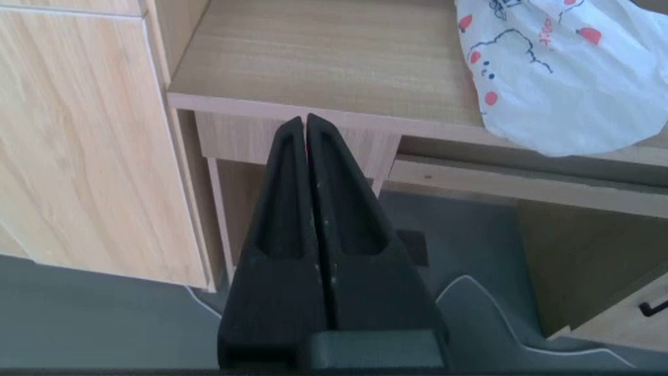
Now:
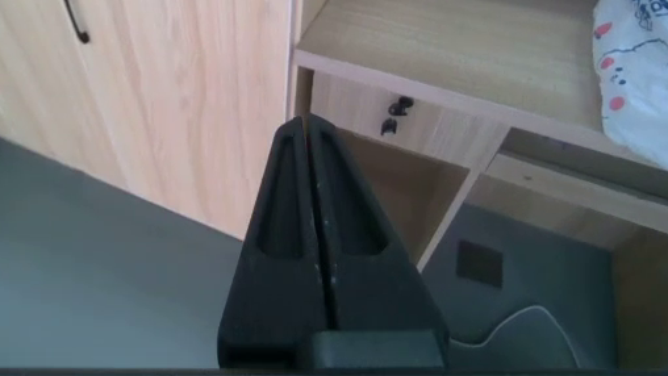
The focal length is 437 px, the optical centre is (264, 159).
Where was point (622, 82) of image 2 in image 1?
[491, 76]
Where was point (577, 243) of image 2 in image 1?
[486, 207]
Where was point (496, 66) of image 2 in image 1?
[376, 74]
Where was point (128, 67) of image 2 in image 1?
out of view
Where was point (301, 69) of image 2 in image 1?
[180, 111]
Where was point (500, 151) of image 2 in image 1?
[397, 158]
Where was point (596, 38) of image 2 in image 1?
[461, 32]
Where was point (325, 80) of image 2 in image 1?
[208, 119]
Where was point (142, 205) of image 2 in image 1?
[50, 270]
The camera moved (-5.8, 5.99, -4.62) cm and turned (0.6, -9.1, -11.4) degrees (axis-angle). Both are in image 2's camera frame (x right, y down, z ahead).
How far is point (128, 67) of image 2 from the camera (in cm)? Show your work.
Match in image 1: out of view, so can't triangulate
Estimated depth: about 75.1 cm
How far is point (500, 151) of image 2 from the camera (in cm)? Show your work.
Match in image 1: (397, 158)
Lens distortion: small
Corrected for the turn = (397, 158) rotated by (-0.6, 9.1, 11.4) degrees = (474, 198)
Shift in y = 198 - 151 = 47 px
Pixels from centre = 198 - 159 = 39 px
Depth = (focal length * move down - pixels from centre * move ahead) / shift = (437 * 5.99 - 39 * (-4.62)) / 47 = (2617.63 - (-180.18)) / 47 = 2797.81 / 47 = 59.5 cm
